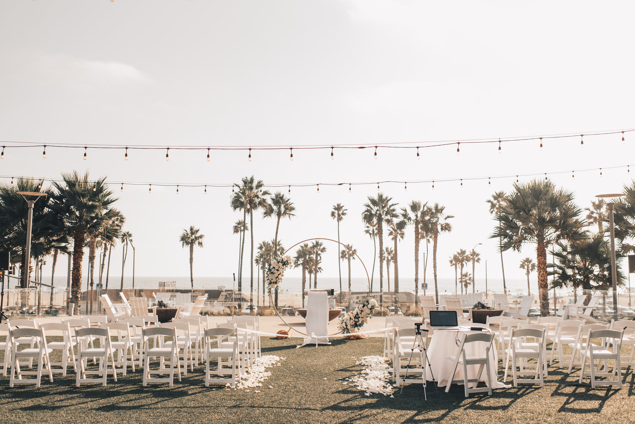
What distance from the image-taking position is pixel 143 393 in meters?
6.10

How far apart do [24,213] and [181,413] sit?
16.6 m

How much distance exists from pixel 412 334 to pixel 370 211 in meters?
31.3

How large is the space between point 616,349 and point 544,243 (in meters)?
11.2

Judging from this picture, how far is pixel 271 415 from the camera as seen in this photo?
16.8 ft

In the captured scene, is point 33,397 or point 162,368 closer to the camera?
point 33,397

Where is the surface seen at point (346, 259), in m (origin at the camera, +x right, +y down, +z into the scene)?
(3.87, 6.31, 57.84)

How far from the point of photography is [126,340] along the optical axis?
747cm

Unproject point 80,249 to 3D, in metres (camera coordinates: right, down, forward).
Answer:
(-10.46, 1.67, 19.20)

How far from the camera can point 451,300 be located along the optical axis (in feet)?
49.1

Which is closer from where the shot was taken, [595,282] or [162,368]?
[162,368]

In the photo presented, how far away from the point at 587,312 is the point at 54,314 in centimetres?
1995

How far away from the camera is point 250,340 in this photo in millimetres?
8641

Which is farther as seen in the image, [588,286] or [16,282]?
[16,282]

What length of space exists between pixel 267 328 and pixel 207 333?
342 inches

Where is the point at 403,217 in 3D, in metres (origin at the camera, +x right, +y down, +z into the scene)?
(7.56, 0.45, 38.16)

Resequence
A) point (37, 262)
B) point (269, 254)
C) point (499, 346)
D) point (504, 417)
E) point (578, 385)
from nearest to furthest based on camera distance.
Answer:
point (504, 417)
point (578, 385)
point (499, 346)
point (37, 262)
point (269, 254)

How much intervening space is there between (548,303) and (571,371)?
10.3 m

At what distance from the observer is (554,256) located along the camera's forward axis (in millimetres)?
17844

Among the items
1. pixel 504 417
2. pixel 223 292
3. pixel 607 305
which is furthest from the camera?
pixel 223 292

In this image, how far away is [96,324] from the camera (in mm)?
9719

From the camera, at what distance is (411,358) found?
8.86 meters

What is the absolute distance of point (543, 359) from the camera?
294 inches
